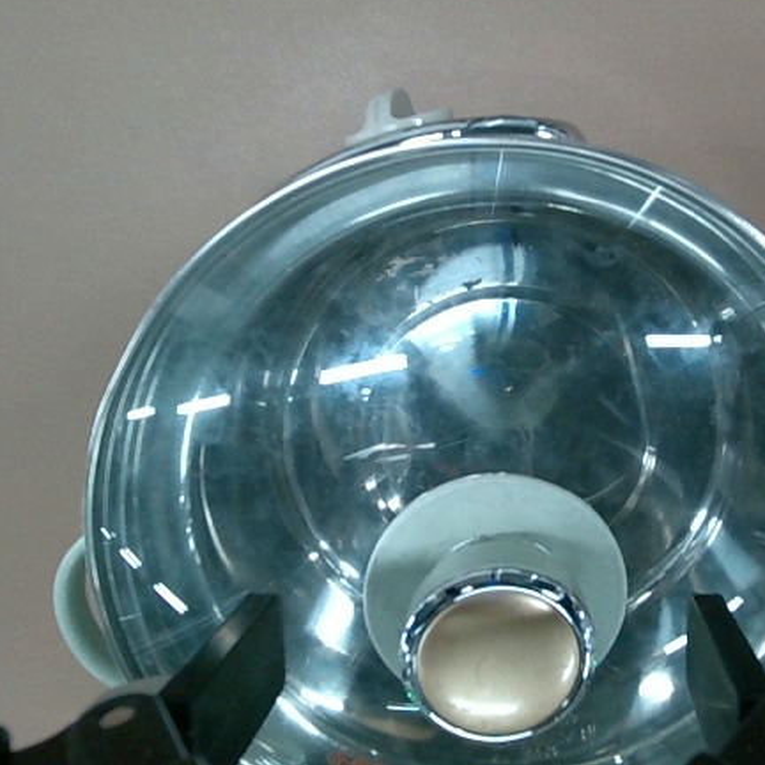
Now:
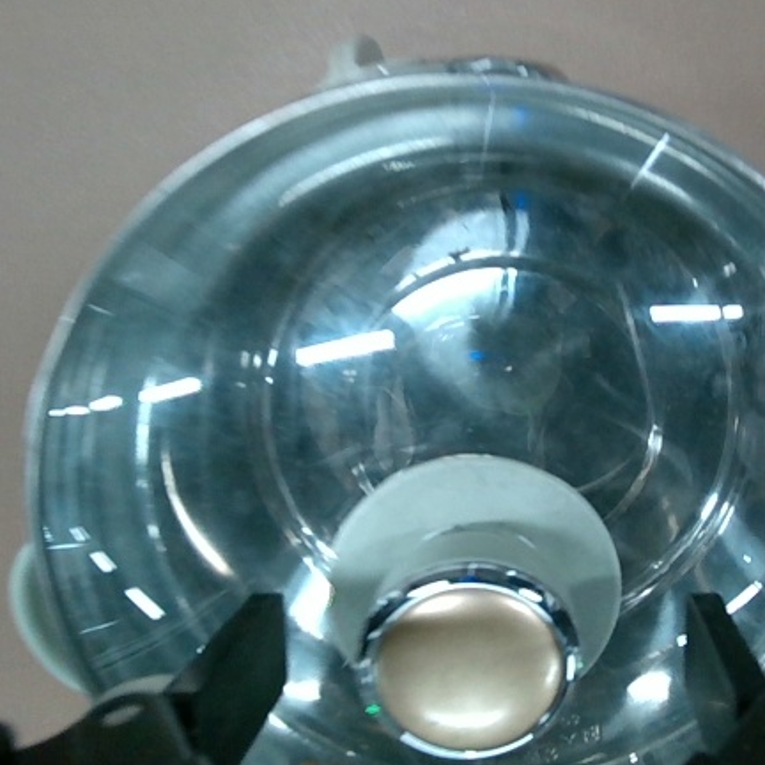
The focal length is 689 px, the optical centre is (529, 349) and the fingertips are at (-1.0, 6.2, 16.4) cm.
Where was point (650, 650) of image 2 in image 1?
[652, 650]
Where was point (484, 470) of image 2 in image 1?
[510, 486]
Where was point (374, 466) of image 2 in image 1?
[383, 479]
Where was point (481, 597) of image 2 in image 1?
[510, 598]
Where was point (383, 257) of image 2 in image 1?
[400, 287]
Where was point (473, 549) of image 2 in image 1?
[501, 556]
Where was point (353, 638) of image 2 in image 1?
[389, 636]
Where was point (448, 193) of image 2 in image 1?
[463, 230]
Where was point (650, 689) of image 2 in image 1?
[650, 689]
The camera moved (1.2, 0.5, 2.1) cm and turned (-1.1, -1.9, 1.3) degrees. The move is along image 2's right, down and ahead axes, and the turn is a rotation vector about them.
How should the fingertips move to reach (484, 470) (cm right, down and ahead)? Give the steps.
Same point in image 1: (510, 486)
Lens distortion: small
Corrected for the turn = (510, 486) rotated by (1.1, 1.9, -1.3) degrees = (536, 472)
Disparity in x = 536 - 484 = 52 px
Pixels from centre = 536 - 529 = 7 px
Depth = (focal length · move right - pixels from centre · move ahead) / disparity = (689 · 1.2 - 7 · 2.1) / 52 = (826.8 - 14.7) / 52 = 812.1 / 52 = 15.6 cm
Right of the camera = (x - centre x) · depth / focal length = (484 - 529) · 15.6 / 689 = -1.0 cm
Down from the camera = (y - centre y) · depth / focal length = (470 - 349) · 15.6 / 689 = 2.7 cm
Offset = (right, down, depth) - fingertips = (-1.0, 2.7, 15.6) - (-1.0, 6.2, 16.4) = (0.0, -3.5, -0.8) cm
Between the fingers? no
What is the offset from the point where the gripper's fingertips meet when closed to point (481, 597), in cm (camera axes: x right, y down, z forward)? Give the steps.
Same point in image 1: (510, 598)
Lens distortion: small
Corrected for the turn = (510, 598) rotated by (1.1, 1.9, -1.3) degrees = (538, 583)
Disparity in x = 538 - 481 = 57 px
Pixels from centre = 538 - 529 = 9 px
Depth = (focal length · move right - pixels from centre · move ahead) / disparity = (689 · 1.2 - 9 · 2.1) / 57 = (826.8 - 18.9) / 57 = 807.9 / 57 = 14.2 cm
Right of the camera = (x - centre x) · depth / focal length = (481 - 529) · 14.2 / 689 = -1.0 cm
Down from the camera = (y - centre y) · depth / focal length = (597 - 349) · 14.2 / 689 = 5.1 cm
Offset = (right, down, depth) - fingertips = (-1.0, 5.1, 14.2) - (-1.0, 6.2, 16.4) = (0.0, -1.1, -2.2) cm
Between the fingers? maybe
